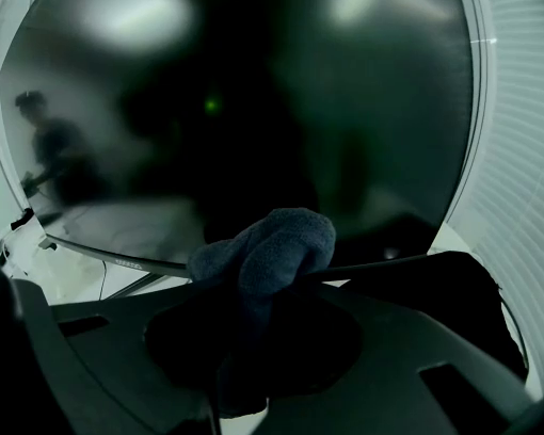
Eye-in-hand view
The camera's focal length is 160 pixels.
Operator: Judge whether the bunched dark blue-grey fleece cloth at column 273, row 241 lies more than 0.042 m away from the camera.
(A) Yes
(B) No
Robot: A
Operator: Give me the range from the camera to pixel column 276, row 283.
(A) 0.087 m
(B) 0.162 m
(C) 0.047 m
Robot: A
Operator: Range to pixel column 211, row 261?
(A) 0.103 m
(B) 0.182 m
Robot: A
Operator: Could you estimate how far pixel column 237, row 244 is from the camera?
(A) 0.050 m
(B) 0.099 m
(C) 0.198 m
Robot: B
